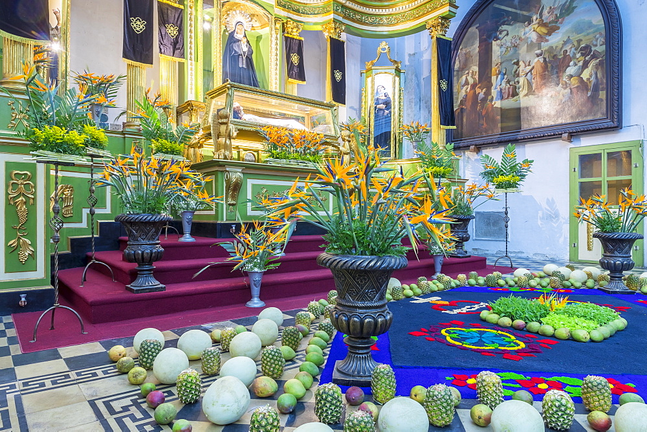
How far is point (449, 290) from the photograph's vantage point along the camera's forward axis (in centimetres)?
488

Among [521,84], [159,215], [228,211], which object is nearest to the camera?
[159,215]

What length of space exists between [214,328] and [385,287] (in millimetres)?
1711

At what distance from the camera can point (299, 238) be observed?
561 centimetres

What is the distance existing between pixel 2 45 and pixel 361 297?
502cm

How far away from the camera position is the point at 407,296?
14.5 feet

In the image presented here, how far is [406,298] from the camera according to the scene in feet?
14.4

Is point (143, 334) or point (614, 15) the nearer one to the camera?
point (143, 334)

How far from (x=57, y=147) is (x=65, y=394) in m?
1.95

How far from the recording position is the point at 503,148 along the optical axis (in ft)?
32.9

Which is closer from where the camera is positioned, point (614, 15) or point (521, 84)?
point (614, 15)

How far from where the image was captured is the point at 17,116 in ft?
13.1

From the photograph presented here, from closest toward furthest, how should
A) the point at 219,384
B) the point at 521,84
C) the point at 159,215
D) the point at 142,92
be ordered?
1. the point at 219,384
2. the point at 159,215
3. the point at 142,92
4. the point at 521,84

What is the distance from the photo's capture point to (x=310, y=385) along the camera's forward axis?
2.11 meters

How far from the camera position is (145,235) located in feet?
12.1

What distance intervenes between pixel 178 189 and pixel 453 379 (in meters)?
2.93

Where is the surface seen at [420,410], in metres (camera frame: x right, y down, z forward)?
(0.38, 0.77, 1.65)

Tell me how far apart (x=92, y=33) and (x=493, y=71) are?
897cm

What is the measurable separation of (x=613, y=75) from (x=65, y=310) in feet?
31.6

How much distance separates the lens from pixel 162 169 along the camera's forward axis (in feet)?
12.7

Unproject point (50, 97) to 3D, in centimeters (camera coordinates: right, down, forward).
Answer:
(-208, -90, 318)

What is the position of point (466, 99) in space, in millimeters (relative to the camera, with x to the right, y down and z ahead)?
(3684, -3016, 10812)

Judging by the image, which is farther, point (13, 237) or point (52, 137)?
point (13, 237)
